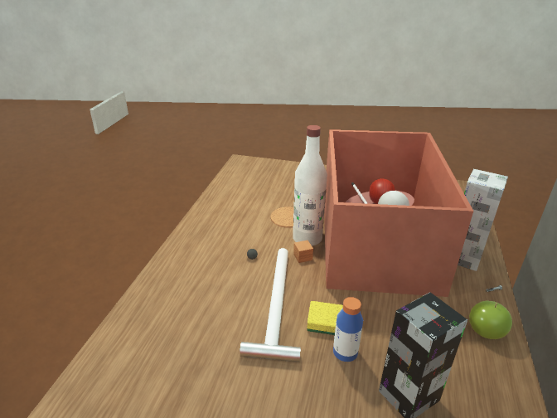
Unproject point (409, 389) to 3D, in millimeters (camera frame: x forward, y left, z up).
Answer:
(685, -202, -279)

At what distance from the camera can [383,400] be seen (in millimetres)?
746

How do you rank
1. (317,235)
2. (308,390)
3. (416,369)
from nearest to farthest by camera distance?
(416,369) → (308,390) → (317,235)

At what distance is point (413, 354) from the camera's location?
0.653 meters

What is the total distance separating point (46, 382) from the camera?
62.81 inches

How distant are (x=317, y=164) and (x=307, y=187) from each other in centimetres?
5.7

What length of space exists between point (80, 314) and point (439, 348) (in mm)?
1689

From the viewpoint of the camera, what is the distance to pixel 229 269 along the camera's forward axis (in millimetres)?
1022

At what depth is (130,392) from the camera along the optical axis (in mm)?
744

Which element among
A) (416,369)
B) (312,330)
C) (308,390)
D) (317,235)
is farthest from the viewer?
(317,235)

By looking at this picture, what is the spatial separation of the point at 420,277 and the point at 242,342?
40.1cm

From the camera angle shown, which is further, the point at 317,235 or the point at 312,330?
the point at 317,235

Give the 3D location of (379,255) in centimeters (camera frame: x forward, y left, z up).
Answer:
(91.3, -20.7, -9.5)

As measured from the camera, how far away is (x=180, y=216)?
8.397 feet

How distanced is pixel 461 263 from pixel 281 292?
1.438 ft

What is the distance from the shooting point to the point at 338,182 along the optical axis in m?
1.248

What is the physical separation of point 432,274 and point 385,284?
9.8 centimetres

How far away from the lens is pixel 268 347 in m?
0.802

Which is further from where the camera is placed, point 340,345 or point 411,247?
point 411,247

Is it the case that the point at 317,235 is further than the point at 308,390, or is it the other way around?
the point at 317,235

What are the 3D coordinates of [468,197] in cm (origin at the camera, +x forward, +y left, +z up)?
(96.0, -40.8, 2.4)

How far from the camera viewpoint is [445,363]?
678 mm

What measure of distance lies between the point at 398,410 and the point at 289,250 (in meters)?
0.457
